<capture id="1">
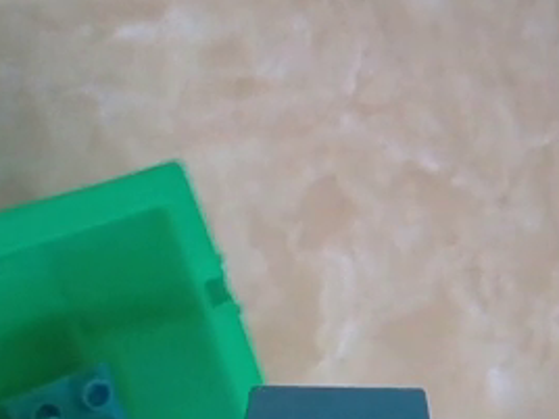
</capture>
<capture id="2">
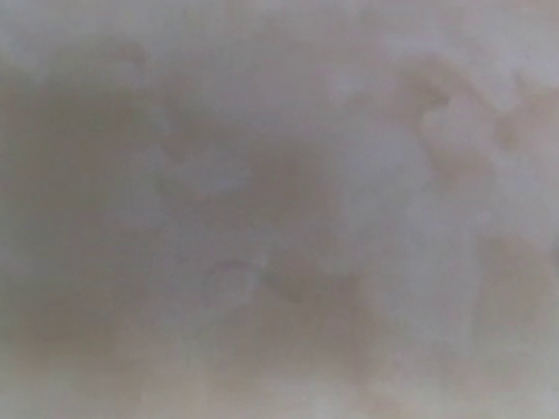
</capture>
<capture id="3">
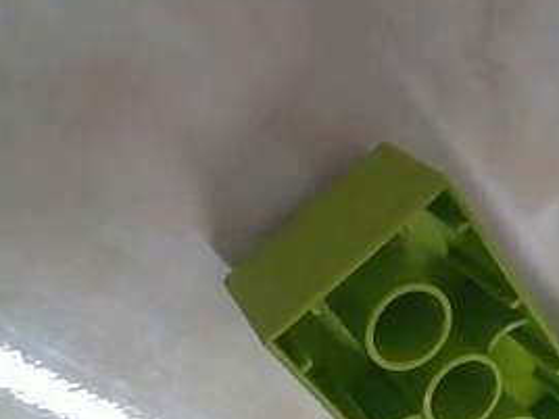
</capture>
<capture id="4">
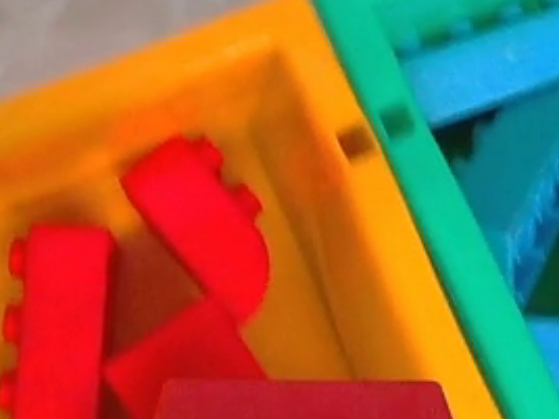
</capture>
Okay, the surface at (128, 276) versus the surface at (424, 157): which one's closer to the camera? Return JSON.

{"result": "surface at (424, 157)"}

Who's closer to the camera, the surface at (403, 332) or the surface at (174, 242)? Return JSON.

{"result": "surface at (403, 332)"}

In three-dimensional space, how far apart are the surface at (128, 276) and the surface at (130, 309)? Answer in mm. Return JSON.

{"result_mm": 9}

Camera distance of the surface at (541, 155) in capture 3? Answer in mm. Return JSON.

{"result_mm": 137}

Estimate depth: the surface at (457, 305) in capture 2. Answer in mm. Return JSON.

{"result_mm": 182}

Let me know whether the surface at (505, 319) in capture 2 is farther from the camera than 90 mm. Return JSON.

{"result": true}

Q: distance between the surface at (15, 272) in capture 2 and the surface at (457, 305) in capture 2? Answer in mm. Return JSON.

{"result_mm": 95}

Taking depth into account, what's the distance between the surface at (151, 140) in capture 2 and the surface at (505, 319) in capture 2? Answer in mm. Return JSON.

{"result_mm": 88}

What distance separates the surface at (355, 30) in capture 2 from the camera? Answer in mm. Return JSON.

{"result_mm": 186}

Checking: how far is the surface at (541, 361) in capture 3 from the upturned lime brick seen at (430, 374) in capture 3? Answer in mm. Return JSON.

{"result_mm": 21}

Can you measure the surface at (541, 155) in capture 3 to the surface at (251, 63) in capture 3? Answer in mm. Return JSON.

{"result_mm": 54}

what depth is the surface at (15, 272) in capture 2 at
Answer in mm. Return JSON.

{"result_mm": 173}

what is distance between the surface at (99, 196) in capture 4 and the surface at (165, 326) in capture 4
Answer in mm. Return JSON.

{"result_mm": 47}

